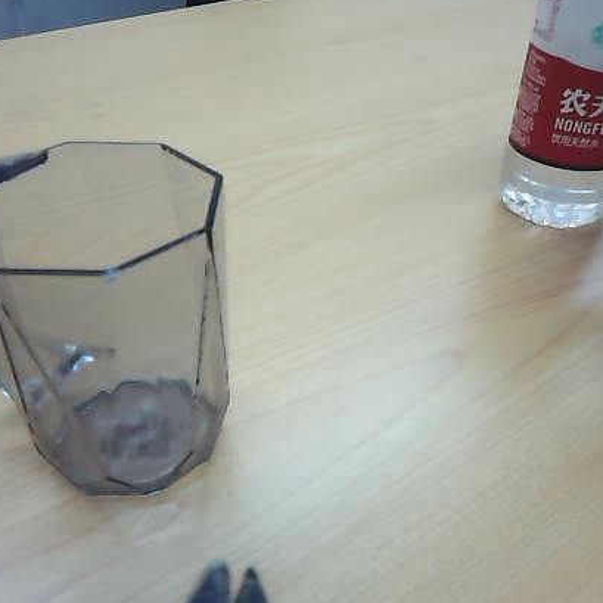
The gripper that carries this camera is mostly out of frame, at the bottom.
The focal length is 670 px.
<question>What lateral correction lines the TCP up with the bottle at x=583, y=93? Report lengths in inches. A rough figure will do. Tell me briefly.</question>
<answer>Just about 6 in to the right.</answer>
<question>How far to go forward till I'm level with the bottle at x=583, y=93? Report lengths in inches. A rough figure will do. Tell me briefly.</question>
<answer>Approx. 11 in.</answer>
